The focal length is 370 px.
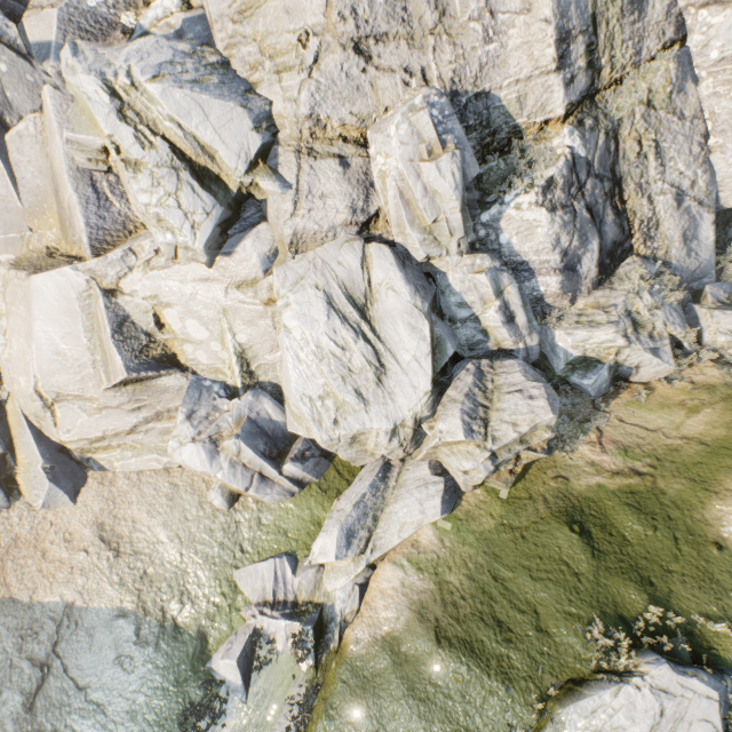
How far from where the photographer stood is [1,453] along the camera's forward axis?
1305cm

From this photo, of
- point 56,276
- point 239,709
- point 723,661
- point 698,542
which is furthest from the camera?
point 56,276

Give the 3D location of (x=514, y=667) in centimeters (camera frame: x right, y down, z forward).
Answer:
(335, 682, 828)

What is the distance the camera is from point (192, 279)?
11609mm

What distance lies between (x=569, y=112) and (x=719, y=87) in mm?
4527

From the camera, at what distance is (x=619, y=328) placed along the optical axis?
10.4m

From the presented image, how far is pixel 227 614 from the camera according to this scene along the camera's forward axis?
11.2 meters

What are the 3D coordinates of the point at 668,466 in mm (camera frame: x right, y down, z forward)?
(7930, 2623, 9594)

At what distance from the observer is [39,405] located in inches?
501

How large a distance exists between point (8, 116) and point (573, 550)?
20303 mm

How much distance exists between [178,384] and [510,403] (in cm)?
1055

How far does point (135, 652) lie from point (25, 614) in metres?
4.00

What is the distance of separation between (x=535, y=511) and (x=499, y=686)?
159 inches

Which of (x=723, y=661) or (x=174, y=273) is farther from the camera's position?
(x=174, y=273)

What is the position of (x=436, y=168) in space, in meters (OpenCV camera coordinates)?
(1.76, -4.93, 9.15)

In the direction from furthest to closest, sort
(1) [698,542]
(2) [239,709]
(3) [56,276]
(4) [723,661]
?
1. (3) [56,276]
2. (2) [239,709]
3. (1) [698,542]
4. (4) [723,661]

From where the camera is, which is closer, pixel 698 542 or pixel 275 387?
pixel 698 542

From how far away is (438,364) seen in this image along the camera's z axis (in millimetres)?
10508

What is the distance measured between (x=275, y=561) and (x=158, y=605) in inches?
158

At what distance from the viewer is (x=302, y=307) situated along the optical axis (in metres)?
10.8

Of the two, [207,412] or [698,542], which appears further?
[207,412]

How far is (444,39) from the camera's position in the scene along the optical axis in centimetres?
974

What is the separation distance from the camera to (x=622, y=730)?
23.2 feet
